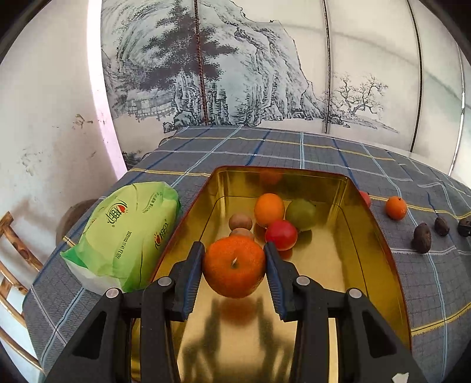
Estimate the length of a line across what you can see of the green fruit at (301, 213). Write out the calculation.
Real span ≈ 3.6 cm
Opposite edges: (289, 202), (314, 225)
Span in the image = √((314 - 289)² + (225 - 202)²) = 34 px
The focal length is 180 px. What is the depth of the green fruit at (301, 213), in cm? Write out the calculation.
Depth = focal length · real span / span in the image = 180 · 3.6 / 34 = 19.1 cm
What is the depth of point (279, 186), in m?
0.231
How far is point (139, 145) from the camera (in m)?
0.766
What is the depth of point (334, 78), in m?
0.508
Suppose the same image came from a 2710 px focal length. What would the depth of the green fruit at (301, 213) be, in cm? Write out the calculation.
Depth = focal length · real span / span in the image = 2710 · 3.6 / 34 = 286.9 cm
